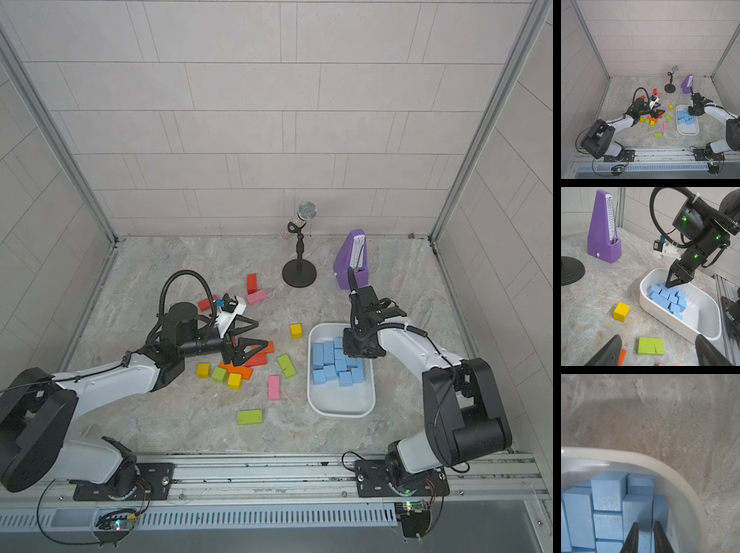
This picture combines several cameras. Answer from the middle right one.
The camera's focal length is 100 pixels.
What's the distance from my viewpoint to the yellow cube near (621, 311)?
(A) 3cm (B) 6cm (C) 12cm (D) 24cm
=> (D) 24cm
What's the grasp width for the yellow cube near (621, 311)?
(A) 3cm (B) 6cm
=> (A) 3cm
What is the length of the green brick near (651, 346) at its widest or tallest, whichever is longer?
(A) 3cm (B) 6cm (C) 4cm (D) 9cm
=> (B) 6cm
